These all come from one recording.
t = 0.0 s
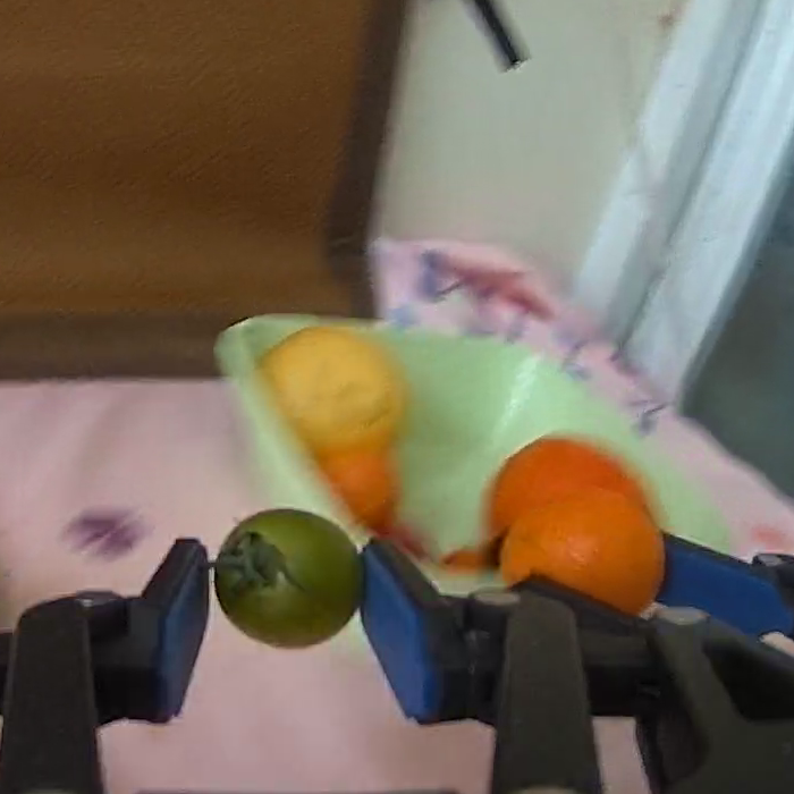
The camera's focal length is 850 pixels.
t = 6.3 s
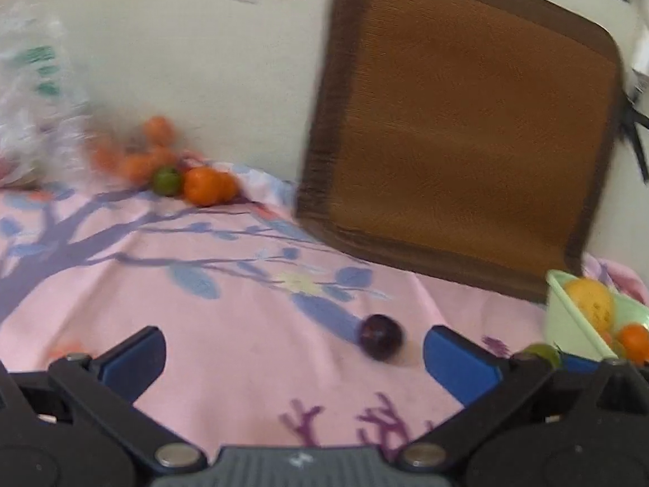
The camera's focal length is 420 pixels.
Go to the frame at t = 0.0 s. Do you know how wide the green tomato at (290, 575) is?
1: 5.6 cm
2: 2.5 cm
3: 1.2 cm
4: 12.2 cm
2: 2.5 cm
